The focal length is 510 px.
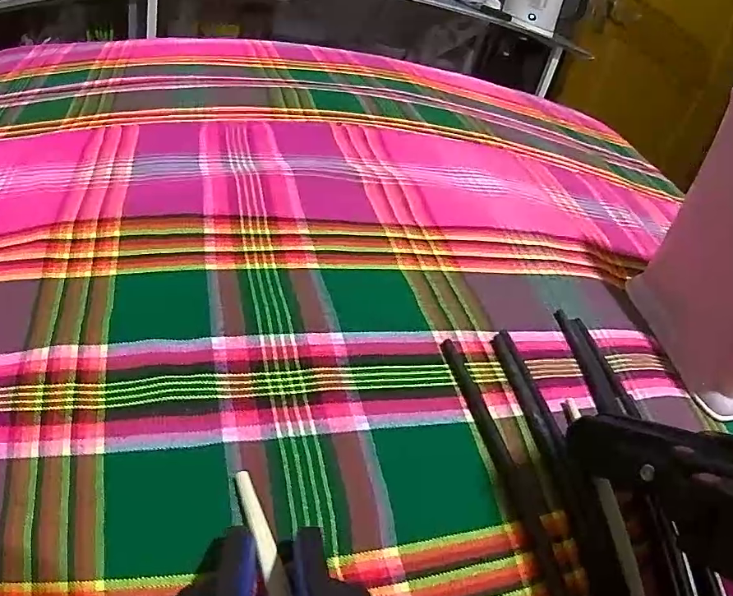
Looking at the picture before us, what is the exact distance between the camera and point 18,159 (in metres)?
0.22

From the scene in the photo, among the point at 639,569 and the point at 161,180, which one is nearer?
the point at 639,569

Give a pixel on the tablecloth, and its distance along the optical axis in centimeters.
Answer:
[120,298], 16.3 centimeters

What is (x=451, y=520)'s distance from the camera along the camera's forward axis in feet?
0.45

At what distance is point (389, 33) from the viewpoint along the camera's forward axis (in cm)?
141.0

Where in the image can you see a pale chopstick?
(264, 545)

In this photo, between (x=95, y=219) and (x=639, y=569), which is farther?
(x=95, y=219)

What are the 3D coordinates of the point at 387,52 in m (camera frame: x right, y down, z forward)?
(0.093, -0.772, 1.448)

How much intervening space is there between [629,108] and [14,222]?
5.898 ft

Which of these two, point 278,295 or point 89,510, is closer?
point 89,510

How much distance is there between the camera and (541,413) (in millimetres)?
175

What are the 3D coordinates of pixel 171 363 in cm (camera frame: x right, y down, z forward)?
(-6.1, 1.9, 14.9)

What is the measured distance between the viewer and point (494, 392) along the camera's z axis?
7.00 inches

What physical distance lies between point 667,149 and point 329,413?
2033 millimetres

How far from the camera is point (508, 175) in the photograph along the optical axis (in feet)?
1.07

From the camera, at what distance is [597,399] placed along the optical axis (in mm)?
191

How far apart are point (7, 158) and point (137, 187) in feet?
0.29

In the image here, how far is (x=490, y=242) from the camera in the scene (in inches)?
9.89
